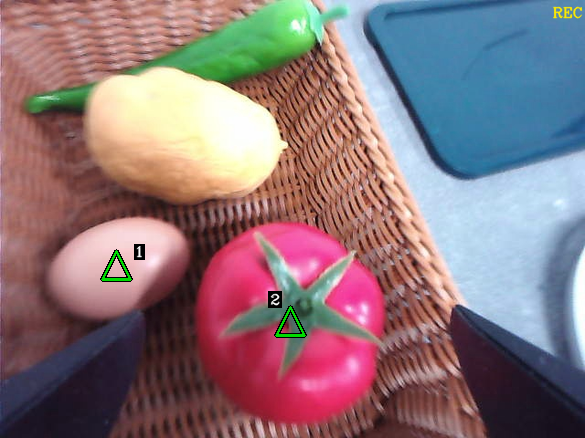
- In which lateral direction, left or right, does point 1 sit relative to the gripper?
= left
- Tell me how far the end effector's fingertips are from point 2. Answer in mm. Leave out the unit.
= 29
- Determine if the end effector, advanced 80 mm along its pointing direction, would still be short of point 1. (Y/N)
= N
